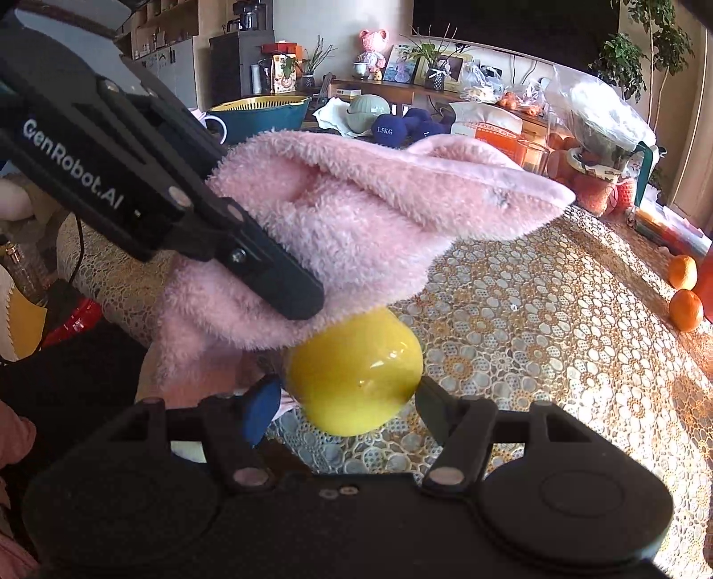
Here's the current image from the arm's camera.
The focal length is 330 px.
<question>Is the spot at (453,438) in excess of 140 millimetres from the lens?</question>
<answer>No.</answer>
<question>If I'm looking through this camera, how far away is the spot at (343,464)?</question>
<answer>163 millimetres.</answer>
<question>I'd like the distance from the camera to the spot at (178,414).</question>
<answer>80 millimetres.</answer>
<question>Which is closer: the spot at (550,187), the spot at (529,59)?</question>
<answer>The spot at (550,187).</answer>
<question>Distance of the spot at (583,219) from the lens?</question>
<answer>402 millimetres.</answer>
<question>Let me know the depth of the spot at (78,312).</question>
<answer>709 millimetres.</answer>
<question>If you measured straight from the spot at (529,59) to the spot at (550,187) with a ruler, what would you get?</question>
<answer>2059 millimetres.</answer>
